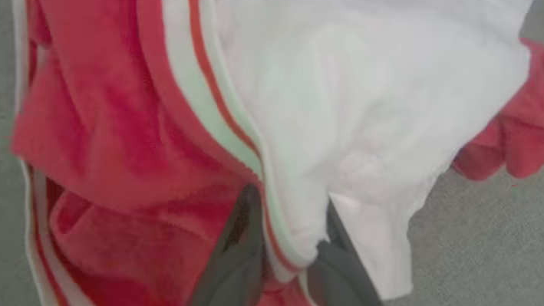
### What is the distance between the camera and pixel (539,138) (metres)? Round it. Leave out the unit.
0.18

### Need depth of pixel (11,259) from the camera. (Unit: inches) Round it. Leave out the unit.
7

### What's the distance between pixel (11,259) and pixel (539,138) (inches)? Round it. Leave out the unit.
10

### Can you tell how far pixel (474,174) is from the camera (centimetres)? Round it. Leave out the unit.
20

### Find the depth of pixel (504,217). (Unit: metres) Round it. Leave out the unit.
0.21

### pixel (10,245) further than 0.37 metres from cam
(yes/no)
no

